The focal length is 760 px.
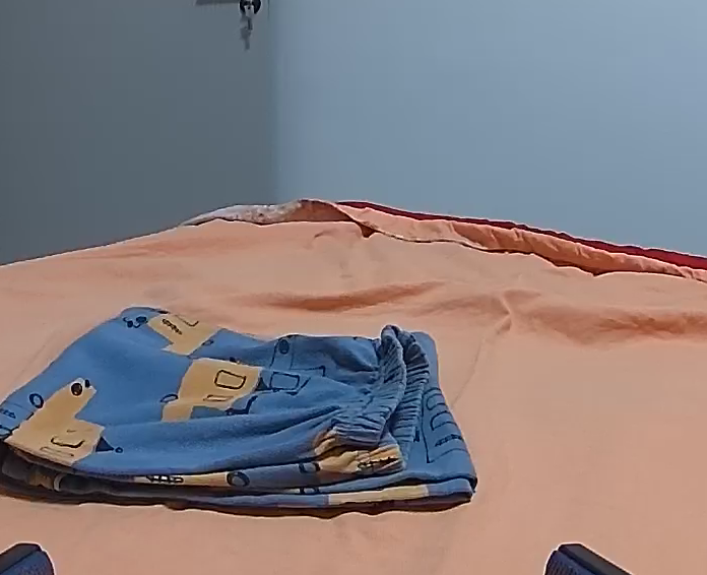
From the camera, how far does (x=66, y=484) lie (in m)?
0.332

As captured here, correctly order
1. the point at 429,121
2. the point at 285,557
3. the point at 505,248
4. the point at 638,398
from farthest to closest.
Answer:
the point at 429,121, the point at 505,248, the point at 638,398, the point at 285,557

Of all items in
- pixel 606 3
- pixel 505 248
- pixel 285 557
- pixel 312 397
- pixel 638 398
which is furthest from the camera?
pixel 606 3

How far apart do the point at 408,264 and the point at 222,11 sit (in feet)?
4.641

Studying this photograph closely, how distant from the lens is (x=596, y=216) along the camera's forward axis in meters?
1.759

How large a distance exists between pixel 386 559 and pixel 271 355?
176 millimetres

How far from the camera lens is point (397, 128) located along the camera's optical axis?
6.312 feet

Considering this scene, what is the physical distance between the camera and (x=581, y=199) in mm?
1768

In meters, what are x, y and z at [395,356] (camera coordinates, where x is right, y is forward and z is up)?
(0.022, 0.402, -0.036)

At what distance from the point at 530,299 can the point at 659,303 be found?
0.152 metres

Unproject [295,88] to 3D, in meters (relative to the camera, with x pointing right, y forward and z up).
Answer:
(-0.152, 2.004, 0.538)

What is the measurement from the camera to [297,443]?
0.337 m

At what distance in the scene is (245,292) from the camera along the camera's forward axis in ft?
2.053

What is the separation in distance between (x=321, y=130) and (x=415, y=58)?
323 mm

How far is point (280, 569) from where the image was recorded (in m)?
0.291

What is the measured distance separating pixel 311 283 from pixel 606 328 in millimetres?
254

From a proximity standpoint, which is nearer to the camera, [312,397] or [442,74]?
[312,397]

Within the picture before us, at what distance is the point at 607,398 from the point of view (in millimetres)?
458

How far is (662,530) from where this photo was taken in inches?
12.57

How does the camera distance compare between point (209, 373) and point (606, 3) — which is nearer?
point (209, 373)

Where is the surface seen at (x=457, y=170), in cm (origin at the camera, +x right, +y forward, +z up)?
(26.1, 188.4, 29.6)

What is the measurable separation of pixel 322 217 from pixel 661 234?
3.616 feet

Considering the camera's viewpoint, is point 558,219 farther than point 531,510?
Yes
